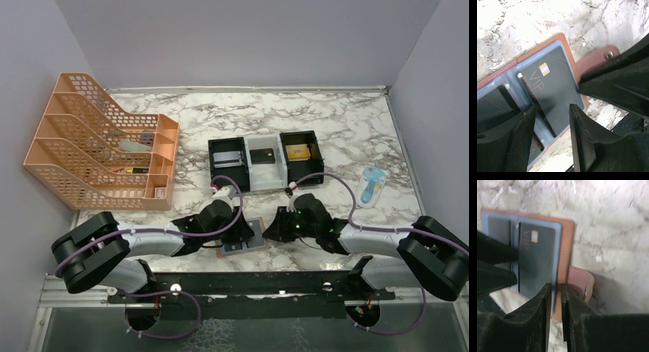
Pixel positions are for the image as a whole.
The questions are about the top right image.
remaining stroke from the gripper tips to the black card at x=553, y=90: 23 mm
camera range to the dark card at x=478, y=111: 122 mm
left/right shift for the dark card at x=478, y=111: left: 57 mm
